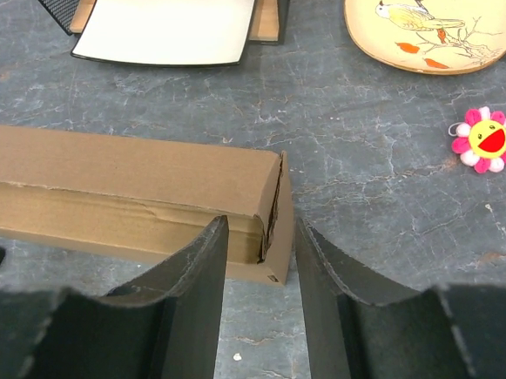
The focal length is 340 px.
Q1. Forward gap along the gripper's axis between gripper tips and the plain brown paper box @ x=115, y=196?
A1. 0.8 inches.

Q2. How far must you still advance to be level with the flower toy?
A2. 6.5 inches.

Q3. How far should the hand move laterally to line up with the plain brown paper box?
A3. Left 2.8 inches.

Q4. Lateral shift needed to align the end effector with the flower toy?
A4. Right 8.9 inches.

